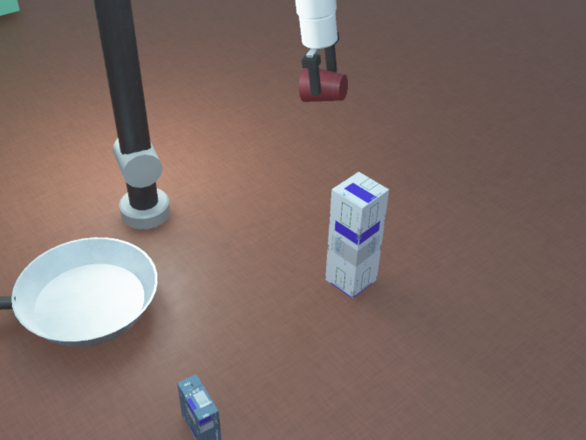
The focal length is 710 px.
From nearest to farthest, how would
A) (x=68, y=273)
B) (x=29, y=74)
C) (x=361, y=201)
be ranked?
(x=361, y=201) < (x=68, y=273) < (x=29, y=74)

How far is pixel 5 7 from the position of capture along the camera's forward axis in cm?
202.9

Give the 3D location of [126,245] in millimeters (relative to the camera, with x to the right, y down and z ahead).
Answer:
(-303, 47, 1301)

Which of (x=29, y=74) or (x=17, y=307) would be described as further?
(x=29, y=74)

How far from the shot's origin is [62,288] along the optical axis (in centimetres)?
127.0

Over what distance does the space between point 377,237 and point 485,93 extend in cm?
75.6

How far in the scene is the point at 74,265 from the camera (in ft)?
4.289

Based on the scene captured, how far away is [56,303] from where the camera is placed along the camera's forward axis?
1.244 meters

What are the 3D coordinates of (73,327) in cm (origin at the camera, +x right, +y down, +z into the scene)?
(-36.8, 18.1, 120.4)

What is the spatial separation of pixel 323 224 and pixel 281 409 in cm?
43.2

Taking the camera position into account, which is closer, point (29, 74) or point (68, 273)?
point (68, 273)

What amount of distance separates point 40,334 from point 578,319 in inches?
35.65

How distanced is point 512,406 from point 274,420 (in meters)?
0.371

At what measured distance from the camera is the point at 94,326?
120.6cm

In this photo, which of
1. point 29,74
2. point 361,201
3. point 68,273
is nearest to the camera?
point 361,201

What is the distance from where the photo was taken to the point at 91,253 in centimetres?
131.2

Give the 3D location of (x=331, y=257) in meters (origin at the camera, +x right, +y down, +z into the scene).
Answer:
(0.068, 0.067, 1.254)

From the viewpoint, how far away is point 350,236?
118.4cm

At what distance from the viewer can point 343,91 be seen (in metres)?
1.394

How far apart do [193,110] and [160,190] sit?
0.350 m

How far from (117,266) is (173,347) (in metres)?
0.219

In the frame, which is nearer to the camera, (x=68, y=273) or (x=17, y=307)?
(x=17, y=307)

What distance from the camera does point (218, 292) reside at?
127.4 centimetres
